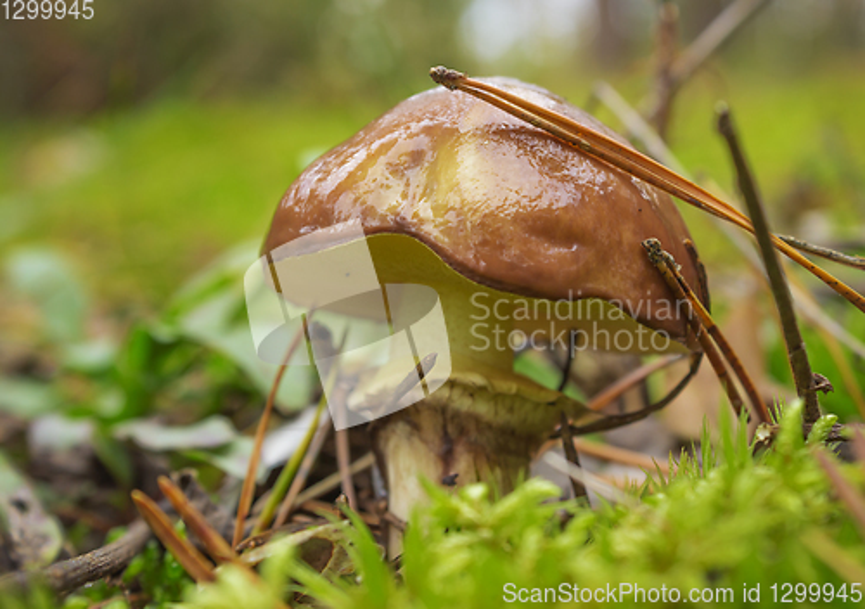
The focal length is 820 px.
The physical length of the twig seen at x=774, y=272 comes to roughly 4.3 cm.
